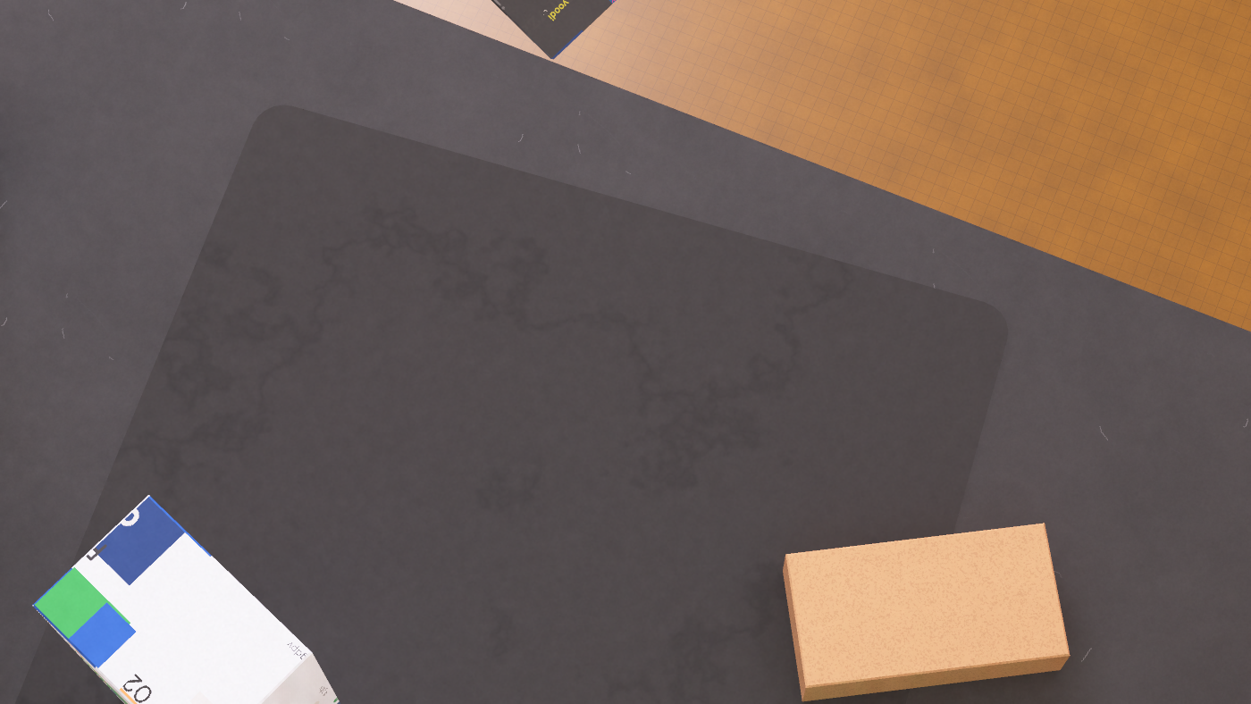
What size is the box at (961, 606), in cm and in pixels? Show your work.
Physical size ≈ 11.9 cm
Endpoints: (792, 628), (1058, 595)
Size in pixels = √((1058 - 792)² + (628 - 595)²) = 268 px
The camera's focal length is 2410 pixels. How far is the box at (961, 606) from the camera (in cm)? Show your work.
Depth = focal length · physical size / size in pixels = 2410 · 11.9 / 268 = 107.0 cm
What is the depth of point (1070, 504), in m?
1.114
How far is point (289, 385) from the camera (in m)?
1.139
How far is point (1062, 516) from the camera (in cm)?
111.2
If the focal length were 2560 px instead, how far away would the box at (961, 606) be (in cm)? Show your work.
Depth = focal length · physical size / size in pixels = 2560 · 11.9 / 268 = 113.7 cm
